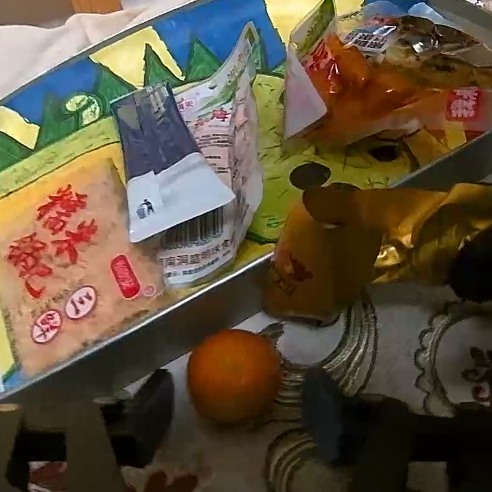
Towing the gold packet at (357, 237) and the dark blue packet at (161, 163) away from the lens together, is the dark blue packet at (161, 163) the trailing one? -> no
Which vertical edge of the frame is the closest one to the dark blue packet at (161, 163), right or left? -> left
Does the gold packet at (357, 237) sit sideways between the small orange at (234, 375) and the image's left edge? -> no
If you were aiming the camera, would you swing it left or right to put the dark blue packet at (161, 163) dead centre? -> left
Which side edge, left or right, could the gold packet at (357, 237) reach only after the longer sideways trip? -> left
